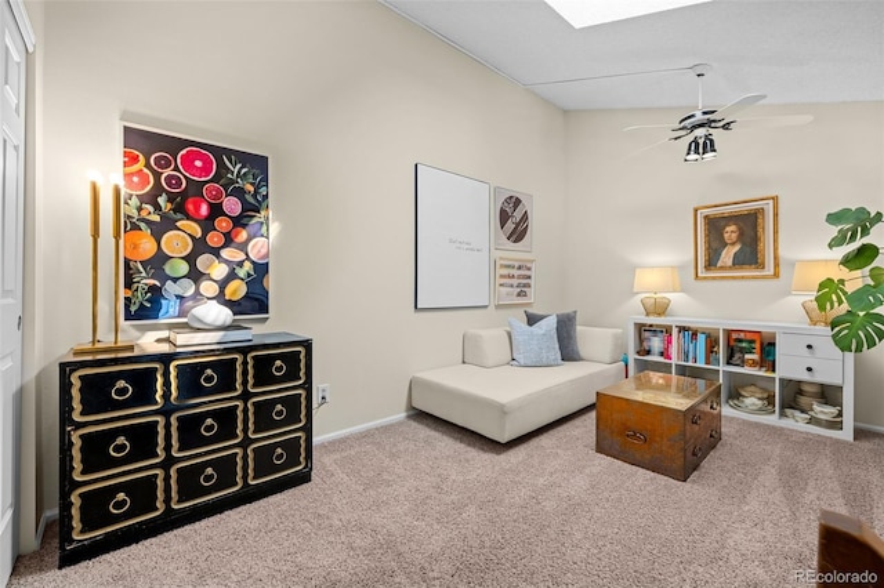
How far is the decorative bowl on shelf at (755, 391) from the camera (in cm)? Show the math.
Endpoints: (736, 389), (773, 394)
Actual size ~ 30.7 cm
Size in the image = sqrt((773 - 736)**2 + (394 - 389)**2) = 37 px
Focal length ~ 410 px
Distance = focal length * actual size / size in the image = 410 * 30.7 / 37 = 340.2 cm
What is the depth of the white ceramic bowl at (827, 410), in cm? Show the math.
Endpoints: (811, 408), (841, 415)
Actual size ~ 21.9 cm
Size in the image = sqrt((841 - 811)**2 + (415 - 408)**2) = 31 px
Distance = focal length * actual size / size in the image = 410 * 21.9 / 31 = 289.6 cm
